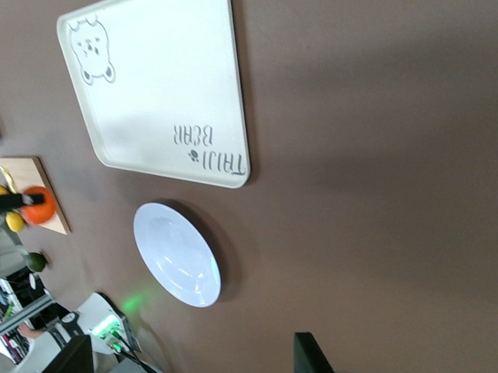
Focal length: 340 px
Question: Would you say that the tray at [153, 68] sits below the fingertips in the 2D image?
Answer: No.

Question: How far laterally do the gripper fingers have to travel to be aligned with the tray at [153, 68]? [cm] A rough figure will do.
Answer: Roughly 8 cm left.

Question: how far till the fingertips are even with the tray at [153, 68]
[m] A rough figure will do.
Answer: The tray at [153, 68] is 0.36 m ahead.

